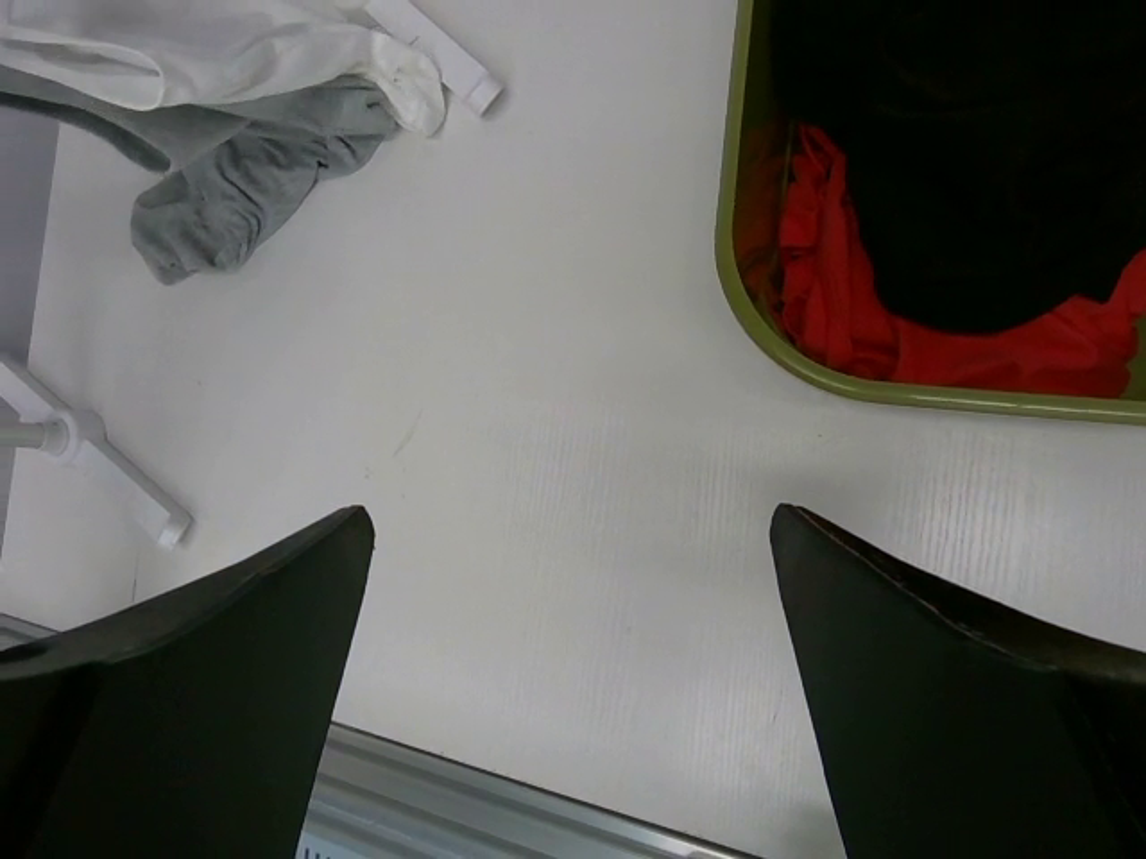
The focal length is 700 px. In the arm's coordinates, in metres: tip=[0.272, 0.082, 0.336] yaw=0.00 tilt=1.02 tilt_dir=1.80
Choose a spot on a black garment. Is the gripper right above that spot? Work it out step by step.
Black garment: at (985, 120)
Going straight down, the gripper lands at: (754, 511)
Gap right in the image ≈ 0.116 m
Gap up in the image ≈ 0.162 m
Image right, in the arm's axes = (cos(yaw), sin(yaw)) = (cos(0.00), sin(0.00)) = (1.000, 0.000)
Image up, in the arm's axes = (-sin(yaw), cos(yaw)) = (0.000, 1.000)
Move = gap right × image right + gap up × image up = 0.116 × (1.000, 0.000) + 0.162 × (0.000, 1.000) = (0.116, 0.162) m
Target = tip + move = (0.272, 0.082) + (0.116, 0.162) = (0.388, 0.244) m
Distance to move = √(0.116² + 0.162²) = 0.199 m
Lined up (within 0.02 m)? 0.199 ≥ 0.02, so no
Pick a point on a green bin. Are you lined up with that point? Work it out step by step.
Green bin: at (754, 111)
Going straight down, the gripper lands at: (754, 511)
Gap right in the image ≈ 0.023 m
Gap up in the image ≈ 0.186 m
Image right, in the arm's axes = (cos(yaw), sin(yaw)) = (cos(0.00), sin(0.00)) = (1.000, 0.000)
Image up, in the arm's axes = (-sin(yaw), cos(yaw)) = (0.000, 1.000)
Move = gap right × image right + gap up × image up = 0.023 × (1.000, 0.000) + 0.186 × (0.000, 1.000) = (0.023, 0.186) m
Target = tip + move = (0.272, 0.082) + (0.023, 0.186) = (0.295, 0.268) m
Distance to move = √(0.023² + 0.186²) = 0.187 m
Lined up (within 0.02 m)? 0.187 ≥ 0.02, so no
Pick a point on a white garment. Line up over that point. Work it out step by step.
White garment: at (140, 54)
Going straight down, the gripper lands at: (754, 511)
Gap right in the image ≈ -0.326 m
Gap up in the image ≈ 0.273 m
Image right, in the arm's axes = (cos(yaw), sin(yaw)) = (cos(0.00), sin(0.00)) = (1.000, 0.000)
Image up, in the arm's axes = (-sin(yaw), cos(yaw)) = (0.000, 1.000)
Move = gap right × image right + gap up × image up = -0.326 × (1.000, 0.000) + 0.273 × (0.000, 1.000) = (-0.326, 0.273) m
Target = tip + move = (0.272, 0.082) + (-0.326, 0.273) = (-0.054, 0.355) m
Distance to move = √((-0.326)² + 0.273²) = 0.425 m
Lined up before moving (within 0.02 m)? 0.425 ≥ 0.02, so no
